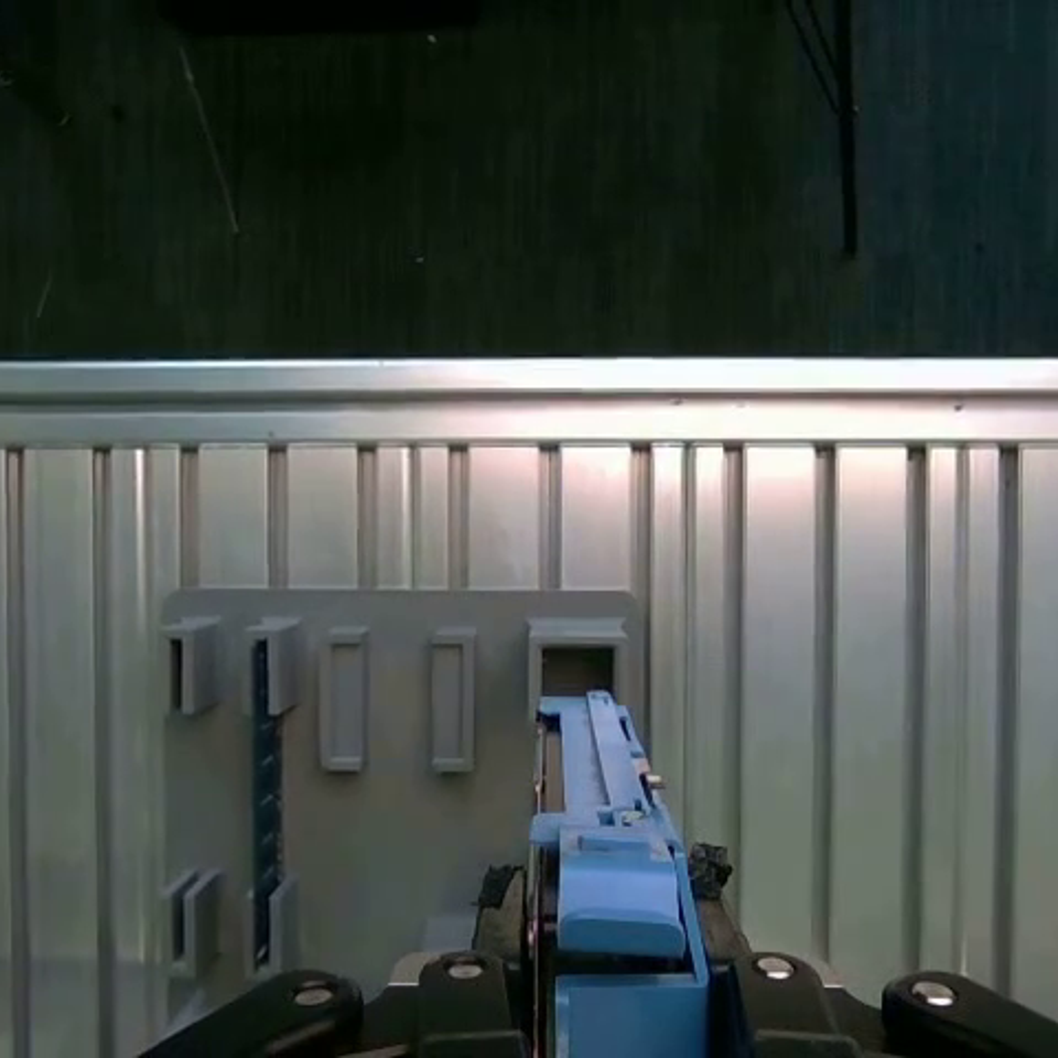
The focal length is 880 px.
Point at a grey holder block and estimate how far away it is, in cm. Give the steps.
Position in the image: (342, 662)
Endpoints: (340, 770), (346, 627)
Size in the image = √((346 − 340)² + (770 − 627)²) = 143 px
True size ≈ 6.0 cm
Distance from the camera = focal length × true size ÷ size in the image = 880 × 6.0 ÷ 143 = 36.9 cm
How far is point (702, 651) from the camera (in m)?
0.38
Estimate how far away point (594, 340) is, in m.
1.20
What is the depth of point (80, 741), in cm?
38.4
